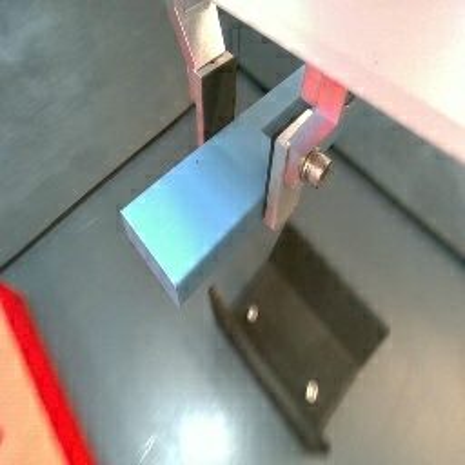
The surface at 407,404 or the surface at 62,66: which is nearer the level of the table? the surface at 407,404
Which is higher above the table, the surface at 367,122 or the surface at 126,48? the surface at 126,48
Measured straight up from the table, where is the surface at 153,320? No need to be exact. 0 mm
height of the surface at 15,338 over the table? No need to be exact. 47 mm
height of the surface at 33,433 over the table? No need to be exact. 50 mm
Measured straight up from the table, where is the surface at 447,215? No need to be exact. 21 mm
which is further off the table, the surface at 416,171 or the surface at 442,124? the surface at 442,124
